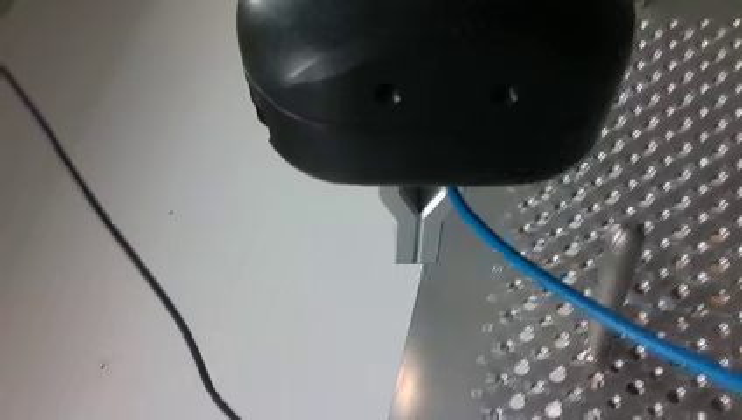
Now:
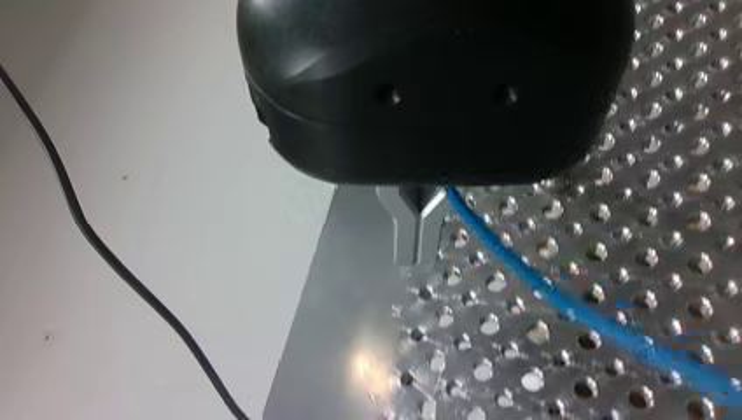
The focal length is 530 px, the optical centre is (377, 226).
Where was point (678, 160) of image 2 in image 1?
[700, 345]
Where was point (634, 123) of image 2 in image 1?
[664, 305]
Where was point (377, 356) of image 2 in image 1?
out of view
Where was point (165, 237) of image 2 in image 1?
[260, 372]
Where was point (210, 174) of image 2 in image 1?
[295, 313]
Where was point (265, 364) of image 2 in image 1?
out of view
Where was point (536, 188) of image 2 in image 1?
[580, 360]
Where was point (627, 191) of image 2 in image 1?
[657, 372]
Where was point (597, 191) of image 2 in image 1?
[632, 369]
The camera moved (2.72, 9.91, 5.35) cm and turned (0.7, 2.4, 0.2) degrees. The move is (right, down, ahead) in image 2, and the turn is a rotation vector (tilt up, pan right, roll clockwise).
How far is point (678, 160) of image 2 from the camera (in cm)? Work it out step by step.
In image 1: (700, 345)
Lens distortion: small
With the camera's turn undone = (700, 345) rotated by (-0.7, -2.4, -0.2) degrees = (672, 348)
Disparity in y = 348 - 160 = 188 px
Pixels from centre = 348 - 226 = 122 px
Depth = (focal length * move down - pixels from centre * move ahead) / disparity = (530 * 9.91 - 122 * 5.35) / 188 = (5252.3 - 652.7) / 188 = 4599.6 / 188 = 24.5 cm
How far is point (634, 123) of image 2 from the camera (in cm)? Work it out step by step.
In image 1: (664, 305)
Lens distortion: small
With the camera's turn undone = (664, 305) rotated by (-0.7, -2.4, -0.2) degrees = (637, 309)
Disparity in y = 309 - 123 = 186 px
Pixels from centre = 309 - 226 = 83 px
Depth = (focal length * move down - pixels from centre * move ahead) / disparity = (530 * 9.91 - 83 * 5.35) / 186 = (5252.3 - 444.05) / 186 = 4808.25 / 186 = 25.9 cm
